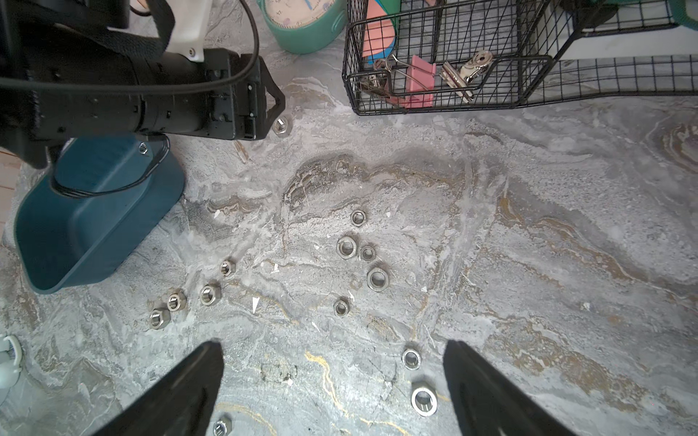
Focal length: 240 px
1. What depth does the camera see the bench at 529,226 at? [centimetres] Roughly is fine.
~25 cm
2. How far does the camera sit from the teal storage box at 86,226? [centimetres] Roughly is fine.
~42 cm
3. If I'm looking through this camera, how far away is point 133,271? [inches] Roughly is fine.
~15 in
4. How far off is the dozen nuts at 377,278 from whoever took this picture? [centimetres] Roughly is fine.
~28 cm
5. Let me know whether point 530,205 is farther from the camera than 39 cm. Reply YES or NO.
NO
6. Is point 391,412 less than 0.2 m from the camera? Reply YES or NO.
NO
